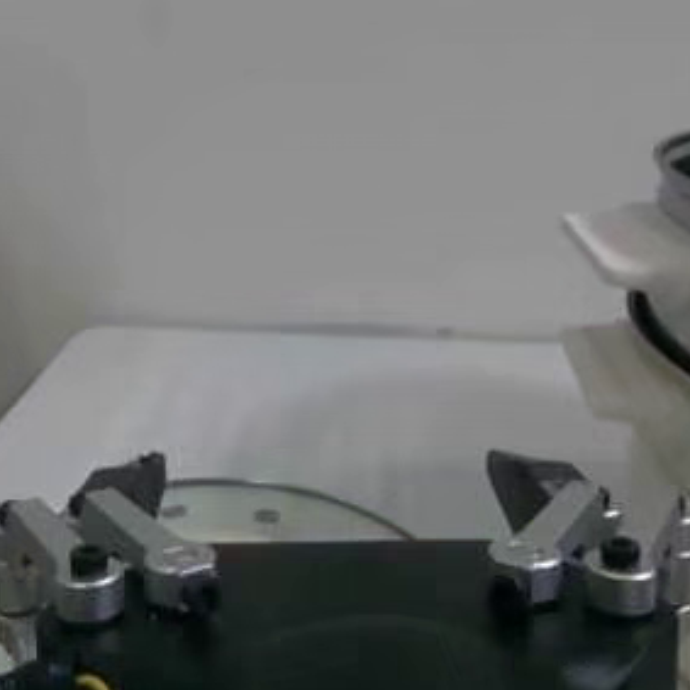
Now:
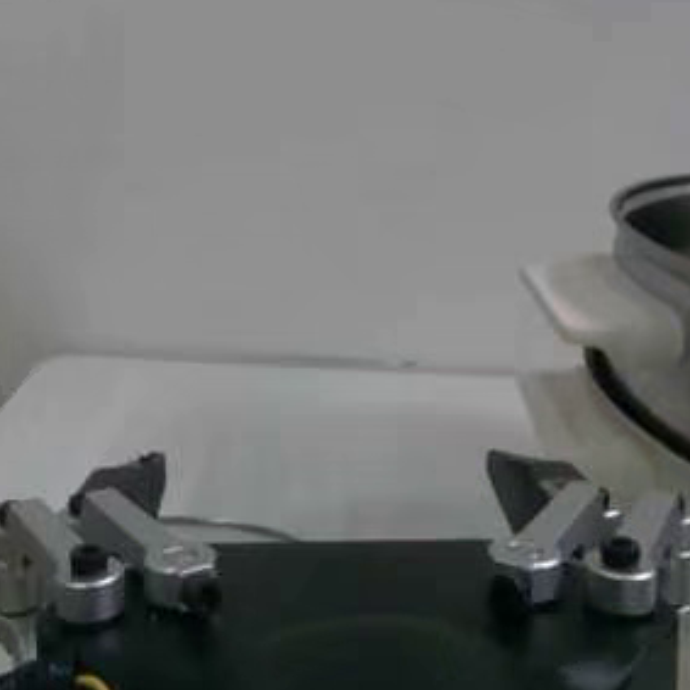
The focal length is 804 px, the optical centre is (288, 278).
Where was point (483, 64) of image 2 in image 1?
[519, 24]
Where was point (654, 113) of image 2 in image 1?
out of view
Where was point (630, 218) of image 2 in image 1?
[675, 163]
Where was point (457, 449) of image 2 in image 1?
[496, 413]
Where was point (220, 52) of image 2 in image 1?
[252, 18]
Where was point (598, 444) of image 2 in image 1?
[644, 394]
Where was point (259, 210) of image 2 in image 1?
[293, 178]
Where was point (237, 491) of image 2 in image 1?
[275, 453]
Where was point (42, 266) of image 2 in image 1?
[78, 238]
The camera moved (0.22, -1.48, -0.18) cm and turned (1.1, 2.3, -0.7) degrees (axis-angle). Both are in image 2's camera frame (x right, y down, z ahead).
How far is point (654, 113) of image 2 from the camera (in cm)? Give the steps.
In image 1: out of view, so can't triangulate
Depth by eye ≈ 62.9 cm
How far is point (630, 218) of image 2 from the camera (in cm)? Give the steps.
In image 1: (675, 163)
Lens distortion: small
With the camera's turn undone = (675, 163) rotated by (-1.1, -2.3, 0.7) degrees = (636, 185)
Disparity in y = 185 − 218 = -33 px
Pixels from centre = 185 − 278 = -93 px
Depth = (focal length × move down − pixels from centre × move ahead) ÷ disparity = (804 × (-1.48) − (-93) × (-0.18)) ÷ (-33) = (-1189.92 − 16.74) ÷ (-33) = -1206.66 ÷ (-33) = 36.6 cm
